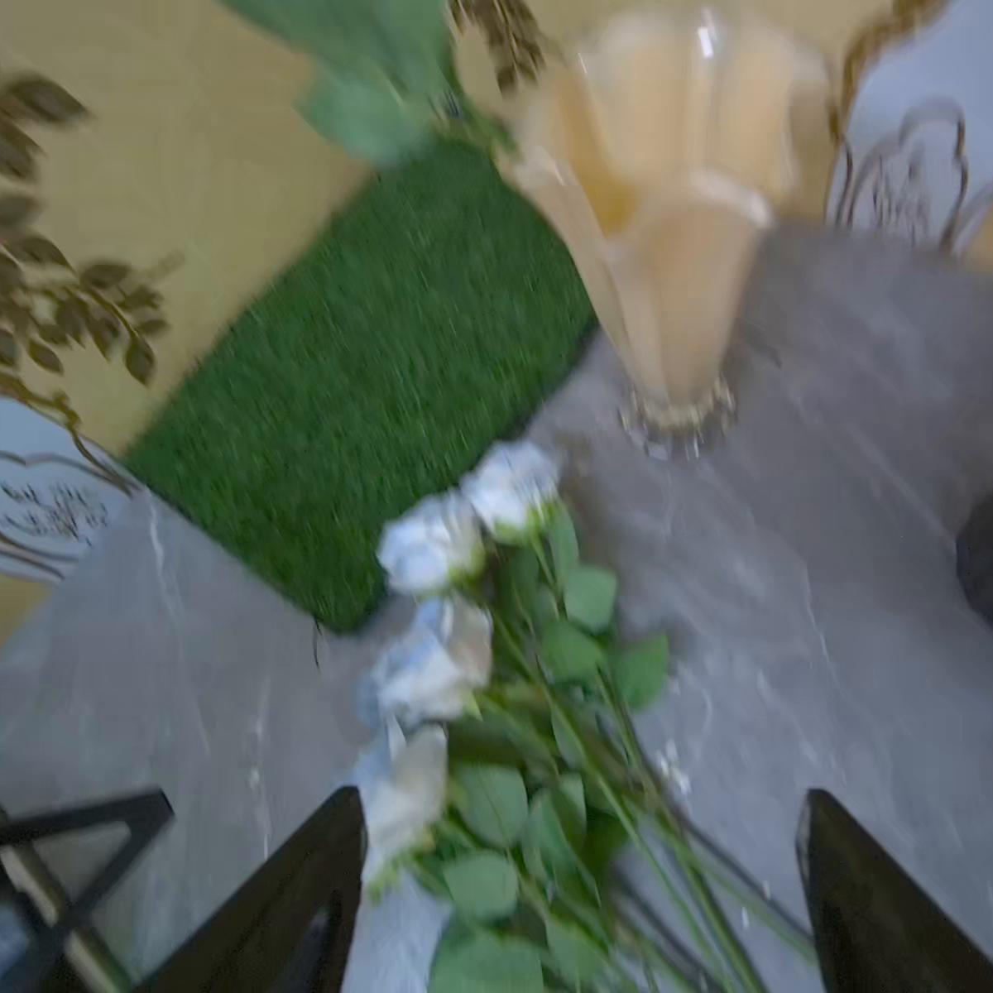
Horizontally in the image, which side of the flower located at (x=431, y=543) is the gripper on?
right
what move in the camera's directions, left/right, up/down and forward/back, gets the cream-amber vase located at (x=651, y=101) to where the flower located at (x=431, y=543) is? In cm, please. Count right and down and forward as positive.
[-13.1, +21.7, +7.3]
